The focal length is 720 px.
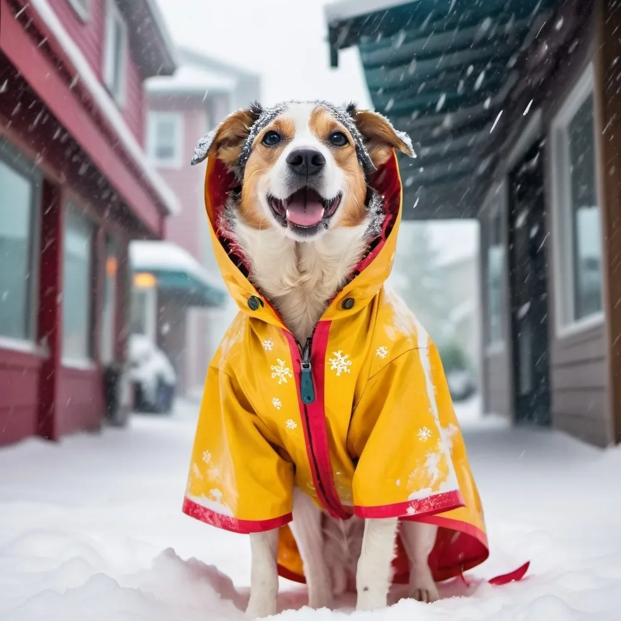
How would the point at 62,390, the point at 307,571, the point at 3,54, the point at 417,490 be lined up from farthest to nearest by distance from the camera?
the point at 62,390, the point at 3,54, the point at 307,571, the point at 417,490

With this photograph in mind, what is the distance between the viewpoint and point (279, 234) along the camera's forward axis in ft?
7.88

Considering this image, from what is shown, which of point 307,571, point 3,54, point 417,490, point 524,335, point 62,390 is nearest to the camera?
point 417,490

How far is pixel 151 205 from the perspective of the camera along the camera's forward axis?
9219mm

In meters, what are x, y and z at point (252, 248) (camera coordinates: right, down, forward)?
(-0.20, -0.21, 2.43)

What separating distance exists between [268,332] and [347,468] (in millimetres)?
490

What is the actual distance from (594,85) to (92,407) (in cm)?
610

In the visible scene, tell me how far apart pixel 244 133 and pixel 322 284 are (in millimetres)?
728

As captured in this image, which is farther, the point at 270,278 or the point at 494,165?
the point at 494,165

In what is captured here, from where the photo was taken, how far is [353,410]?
7.09 ft

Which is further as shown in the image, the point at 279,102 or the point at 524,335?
the point at 524,335

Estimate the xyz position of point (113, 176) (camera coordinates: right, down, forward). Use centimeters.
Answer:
(-194, -133, 712)

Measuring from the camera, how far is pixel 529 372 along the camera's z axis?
8.45 meters

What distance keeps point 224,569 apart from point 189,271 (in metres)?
13.1

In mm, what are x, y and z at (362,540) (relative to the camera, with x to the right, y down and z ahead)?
(168, 737, 2309)

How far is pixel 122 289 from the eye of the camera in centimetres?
1010

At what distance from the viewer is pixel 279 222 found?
7.82 feet

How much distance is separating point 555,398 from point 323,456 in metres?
5.20

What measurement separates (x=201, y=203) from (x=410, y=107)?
1316 cm

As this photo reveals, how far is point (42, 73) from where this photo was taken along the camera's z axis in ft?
16.0

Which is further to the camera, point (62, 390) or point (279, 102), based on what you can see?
point (62, 390)

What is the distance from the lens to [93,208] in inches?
326

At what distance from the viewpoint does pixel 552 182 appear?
6.48 meters
